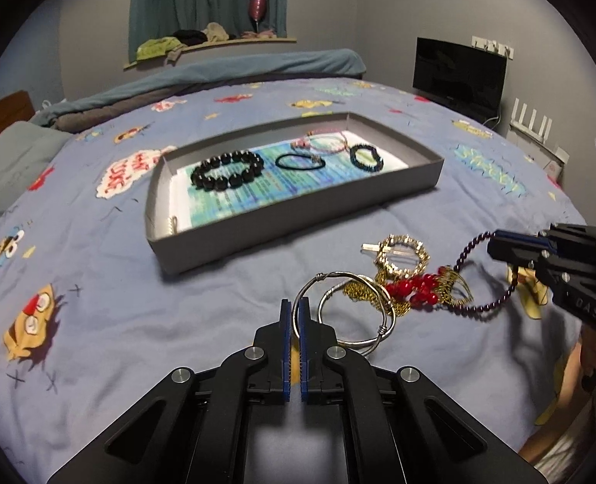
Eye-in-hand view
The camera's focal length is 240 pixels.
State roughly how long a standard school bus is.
A full-size school bus is roughly 11 to 12 metres long.

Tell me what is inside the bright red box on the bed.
The box is grey; it holds bracelets.

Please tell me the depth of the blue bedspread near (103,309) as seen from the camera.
Roughly 13.0 cm from the viewpoint.

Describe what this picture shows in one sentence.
A black gripper is at a pair of silver-coloured hoops on a bed with a blue cartoon-patterned cover, near a pile of jewelry and a grey box holding bracelets.

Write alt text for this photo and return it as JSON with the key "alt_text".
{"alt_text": "A black robotic gripper reaches toward jewelry on a blue patterned bedspread, with a shallow grey box of bracelets behind it."}

